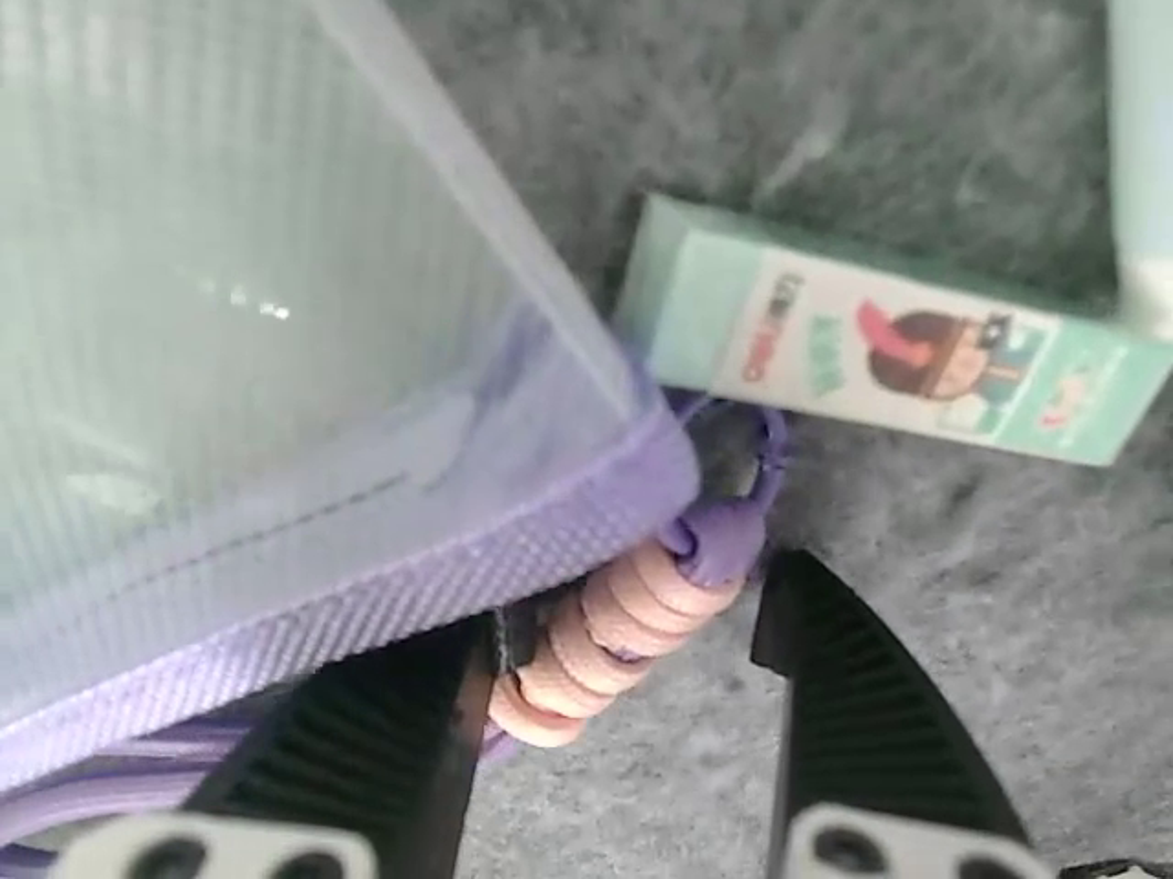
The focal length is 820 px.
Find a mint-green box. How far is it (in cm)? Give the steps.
Position in the image: (746, 310)
Edges: (872, 424), (913, 260)
Size in the image = √((913 - 872)² + (424 - 260)²) = 169 px
Actual size ≈ 1.9 cm
Distance = focal length · actual size / size in the image = 820 · 1.9 / 169 = 9.2 cm
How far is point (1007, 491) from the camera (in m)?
0.12
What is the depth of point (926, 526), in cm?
12.4
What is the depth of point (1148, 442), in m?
0.12
